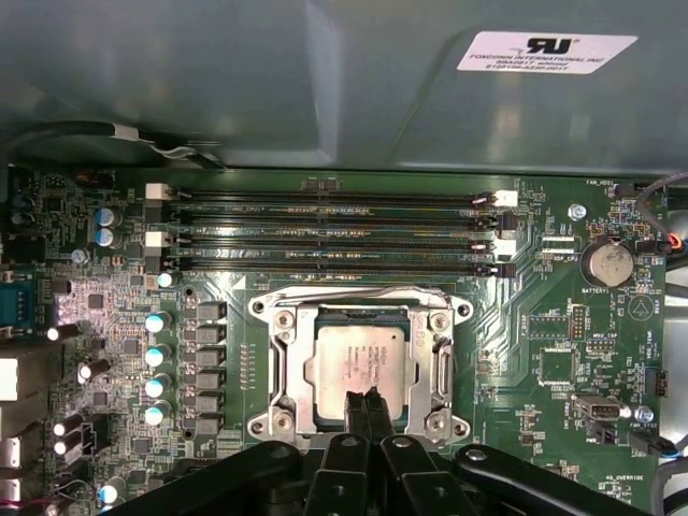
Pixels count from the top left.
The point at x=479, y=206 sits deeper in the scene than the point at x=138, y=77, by 8.2 cm.
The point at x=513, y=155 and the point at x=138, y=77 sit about 13.6 cm from each other.
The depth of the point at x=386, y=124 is 13.5 cm.
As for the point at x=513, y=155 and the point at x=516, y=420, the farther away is the point at x=516, y=420.
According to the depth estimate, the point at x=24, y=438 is 18.5 cm from the camera.
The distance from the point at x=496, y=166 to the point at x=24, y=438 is 24.0 cm.
